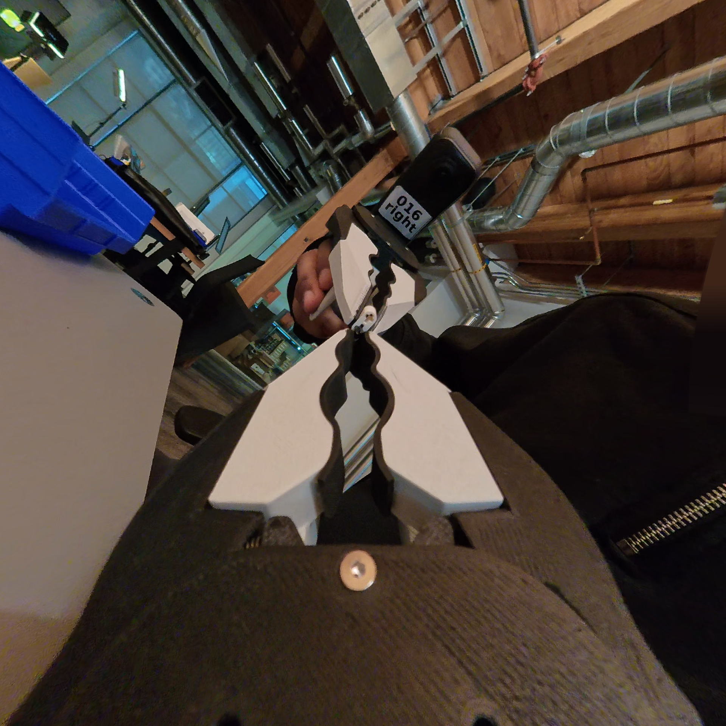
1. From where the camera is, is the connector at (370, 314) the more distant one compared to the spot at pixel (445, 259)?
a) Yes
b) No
b) No
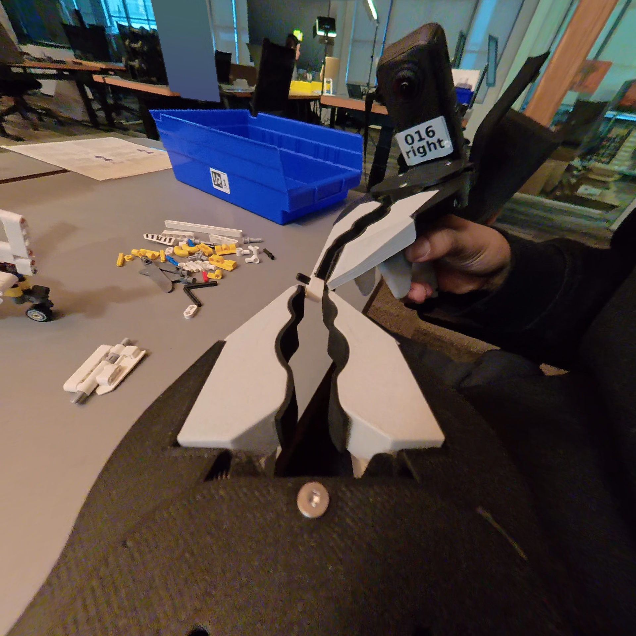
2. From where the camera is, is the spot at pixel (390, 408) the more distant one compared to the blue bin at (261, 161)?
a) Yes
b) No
b) No
